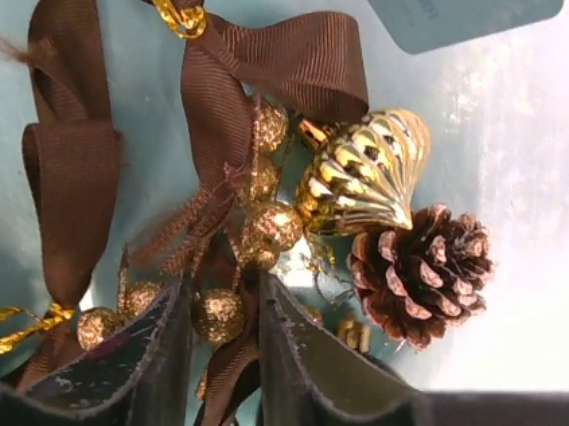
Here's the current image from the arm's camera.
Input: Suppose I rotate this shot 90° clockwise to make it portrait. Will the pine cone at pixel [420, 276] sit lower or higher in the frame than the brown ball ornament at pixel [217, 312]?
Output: Lower
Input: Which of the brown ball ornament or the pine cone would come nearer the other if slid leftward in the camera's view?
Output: The pine cone
